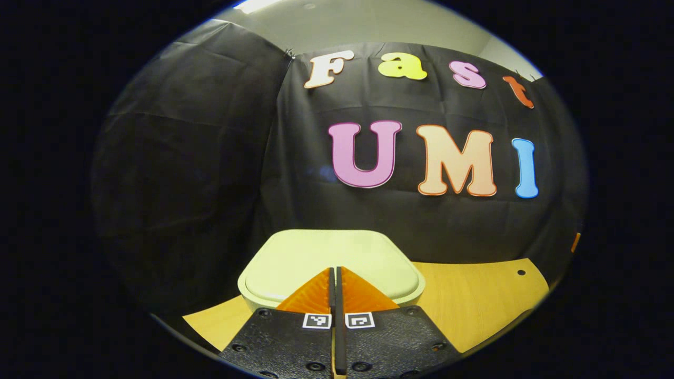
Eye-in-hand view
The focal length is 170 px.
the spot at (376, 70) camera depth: 0.567 metres
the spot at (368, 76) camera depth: 0.581 metres
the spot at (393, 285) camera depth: 0.131 metres
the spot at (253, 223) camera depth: 0.724 metres
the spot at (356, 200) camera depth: 0.661 metres
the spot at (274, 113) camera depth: 0.735 metres
